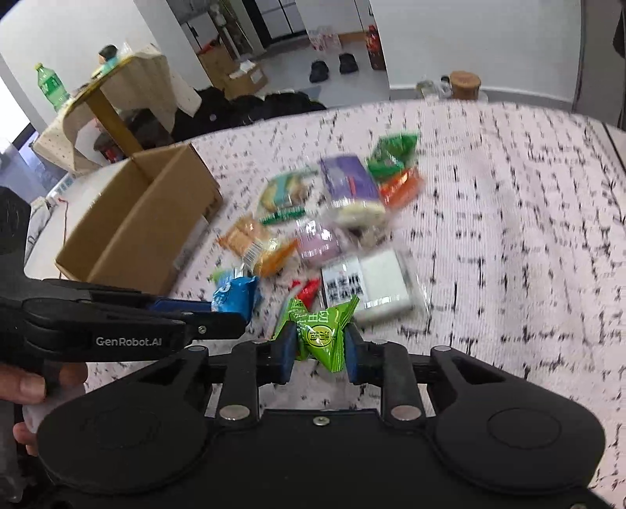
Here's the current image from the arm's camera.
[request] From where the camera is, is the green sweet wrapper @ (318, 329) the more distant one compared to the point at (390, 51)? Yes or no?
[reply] no
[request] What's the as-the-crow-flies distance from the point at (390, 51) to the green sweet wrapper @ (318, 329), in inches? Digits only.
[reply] 51.6
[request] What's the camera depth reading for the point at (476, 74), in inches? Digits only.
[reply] 37.6
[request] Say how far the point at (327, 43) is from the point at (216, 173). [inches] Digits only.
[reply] 82.4
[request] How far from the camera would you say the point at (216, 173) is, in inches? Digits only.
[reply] 16.7
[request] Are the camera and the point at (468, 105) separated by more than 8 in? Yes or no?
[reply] yes
